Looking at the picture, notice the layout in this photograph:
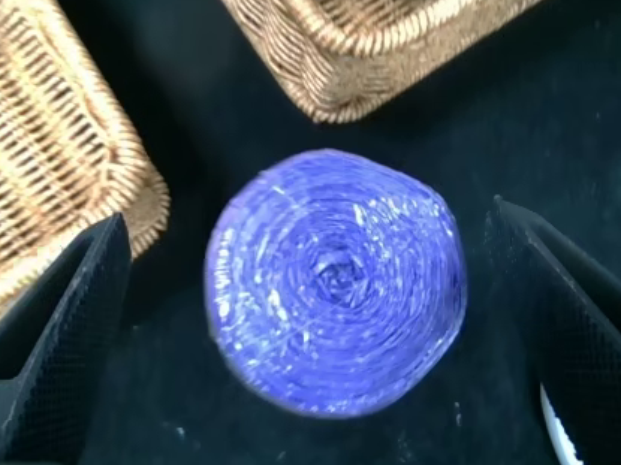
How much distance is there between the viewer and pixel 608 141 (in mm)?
251

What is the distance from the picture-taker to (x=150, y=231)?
20.8cm

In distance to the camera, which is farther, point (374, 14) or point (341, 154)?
point (374, 14)

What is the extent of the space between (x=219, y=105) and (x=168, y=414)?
143mm

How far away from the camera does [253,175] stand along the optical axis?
225 millimetres

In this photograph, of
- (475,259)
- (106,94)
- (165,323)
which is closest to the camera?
(106,94)

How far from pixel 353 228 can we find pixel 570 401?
2.07 inches

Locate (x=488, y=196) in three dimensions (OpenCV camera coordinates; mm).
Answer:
(84, -17, 238)

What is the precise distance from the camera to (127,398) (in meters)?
0.203

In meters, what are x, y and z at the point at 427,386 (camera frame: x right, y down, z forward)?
(0.052, 0.069, 0.220)

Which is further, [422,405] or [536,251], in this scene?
[422,405]

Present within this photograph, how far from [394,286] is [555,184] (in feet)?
0.560

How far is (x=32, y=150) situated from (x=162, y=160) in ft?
0.195

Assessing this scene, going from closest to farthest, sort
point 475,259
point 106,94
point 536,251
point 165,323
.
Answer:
point 536,251 → point 106,94 → point 165,323 → point 475,259

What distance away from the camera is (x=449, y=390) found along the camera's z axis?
0.221 meters

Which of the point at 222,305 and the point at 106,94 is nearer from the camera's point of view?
the point at 222,305

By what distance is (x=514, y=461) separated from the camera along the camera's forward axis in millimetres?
219

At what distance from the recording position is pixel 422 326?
110 mm

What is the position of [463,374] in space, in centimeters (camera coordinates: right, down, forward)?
(6.8, 6.4, 22.3)

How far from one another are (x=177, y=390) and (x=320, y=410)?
0.390ft

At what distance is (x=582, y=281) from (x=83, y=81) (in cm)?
15.3

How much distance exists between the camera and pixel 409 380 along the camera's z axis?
0.111 m

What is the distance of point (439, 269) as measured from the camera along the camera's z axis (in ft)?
0.366
